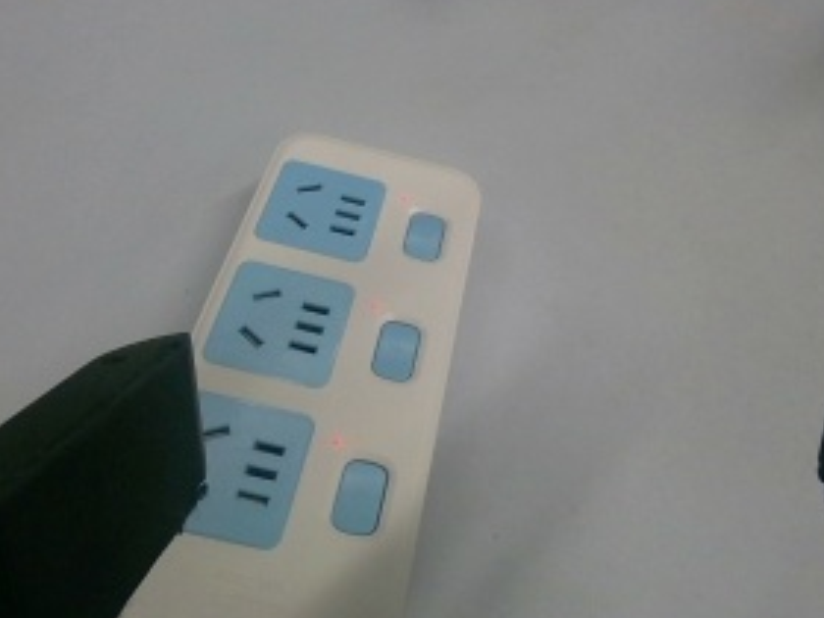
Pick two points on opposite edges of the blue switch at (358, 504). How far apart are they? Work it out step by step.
Actual span ≈ 1.8 cm
Edge pixels: (351, 534), (369, 463)
Span in the image = √((369 − 351)² + (534 − 463)²) = 73 px
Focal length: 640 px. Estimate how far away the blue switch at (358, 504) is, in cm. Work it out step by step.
Distance from the camera = focal length × actual span / span in the image = 640 × 1.8 / 73 = 15.8 cm
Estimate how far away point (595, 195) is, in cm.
26.7
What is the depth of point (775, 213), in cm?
28.1
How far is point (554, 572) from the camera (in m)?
0.19
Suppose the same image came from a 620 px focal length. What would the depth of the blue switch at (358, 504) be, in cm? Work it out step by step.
Distance from the camera = focal length × actual span / span in the image = 620 × 1.8 / 73 = 15.3 cm
